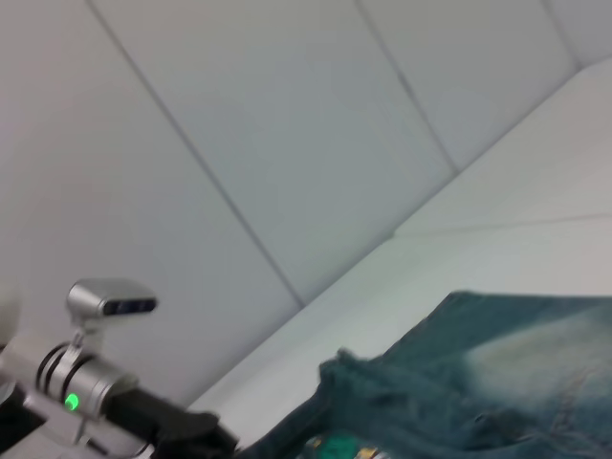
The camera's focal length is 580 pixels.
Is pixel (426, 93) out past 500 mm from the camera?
yes
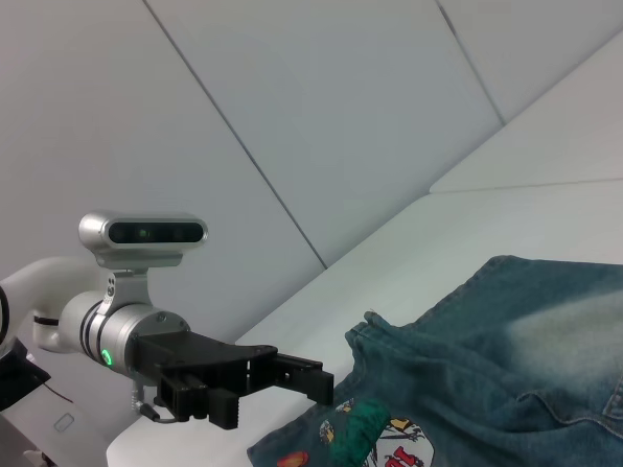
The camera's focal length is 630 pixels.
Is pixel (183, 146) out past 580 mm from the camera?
yes
